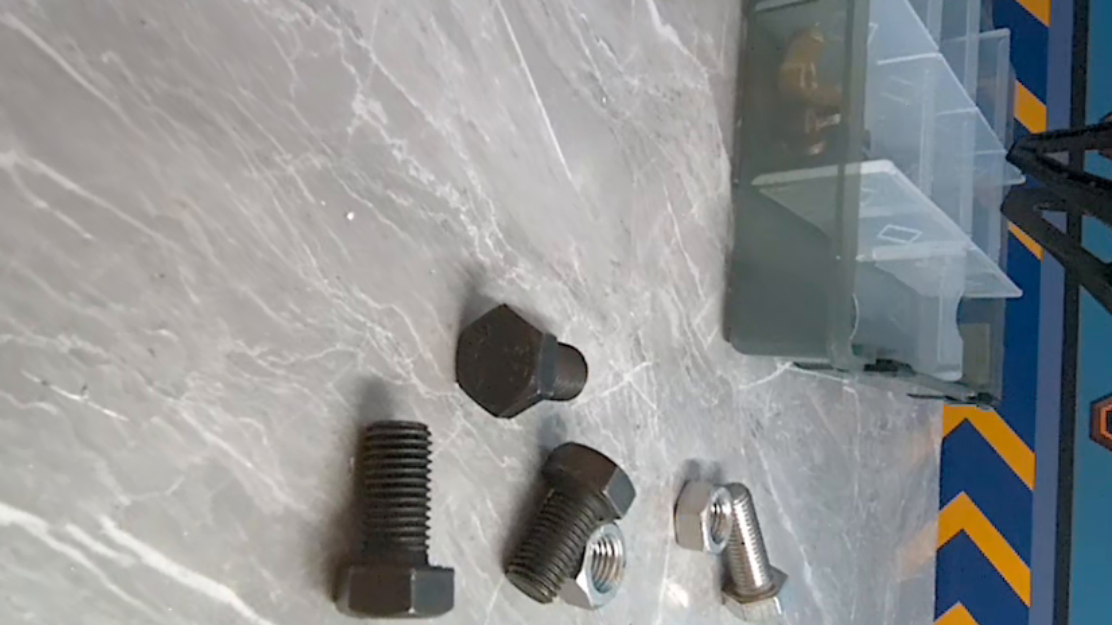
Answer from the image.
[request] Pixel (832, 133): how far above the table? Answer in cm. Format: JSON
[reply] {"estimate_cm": 3.9}
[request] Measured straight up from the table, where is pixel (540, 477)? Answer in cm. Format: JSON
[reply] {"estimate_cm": 0.0}
